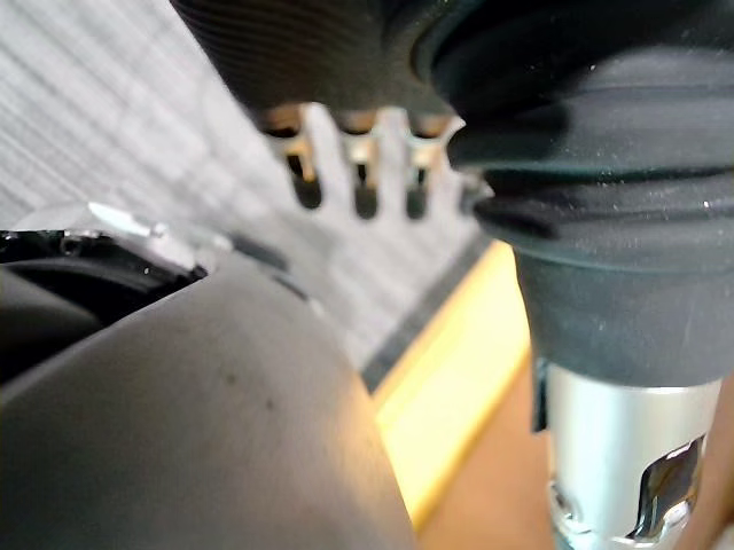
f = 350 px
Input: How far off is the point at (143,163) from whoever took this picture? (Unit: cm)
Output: 50.9
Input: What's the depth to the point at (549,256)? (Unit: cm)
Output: 6.0
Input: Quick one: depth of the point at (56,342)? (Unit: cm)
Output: 8.9
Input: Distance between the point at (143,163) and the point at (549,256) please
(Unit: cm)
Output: 61.1
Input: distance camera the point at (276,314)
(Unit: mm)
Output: 93
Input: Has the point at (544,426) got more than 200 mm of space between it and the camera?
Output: no
